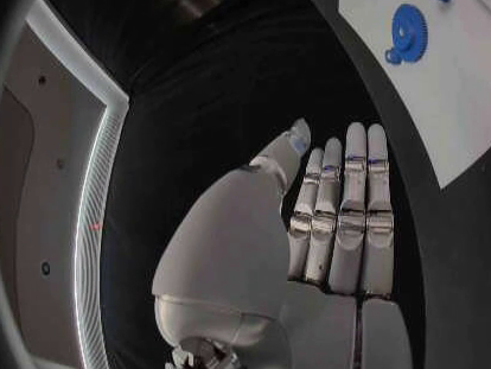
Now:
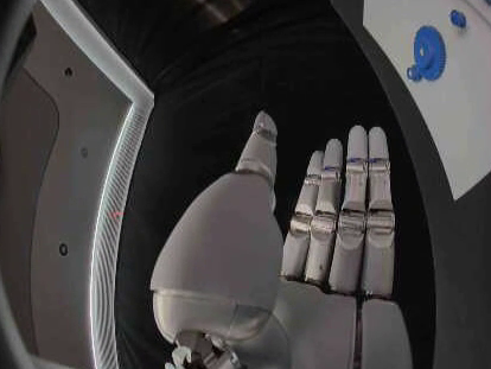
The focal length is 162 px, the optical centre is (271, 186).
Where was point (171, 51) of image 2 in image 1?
[145, 51]
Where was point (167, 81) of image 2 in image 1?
[142, 81]
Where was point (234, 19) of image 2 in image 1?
[210, 14]
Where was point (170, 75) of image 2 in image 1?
[145, 75]
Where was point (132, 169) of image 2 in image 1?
[110, 176]
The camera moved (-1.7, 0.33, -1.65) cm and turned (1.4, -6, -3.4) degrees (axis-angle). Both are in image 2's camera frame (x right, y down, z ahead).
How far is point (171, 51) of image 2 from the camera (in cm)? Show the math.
Match in image 1: (145, 51)
Lens distortion: too large to triangulate
Estimated depth ≈ 98.5 cm
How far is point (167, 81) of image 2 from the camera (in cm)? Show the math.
Match in image 1: (142, 81)
Lens distortion: too large to triangulate
Estimated depth ≈ 115.2 cm
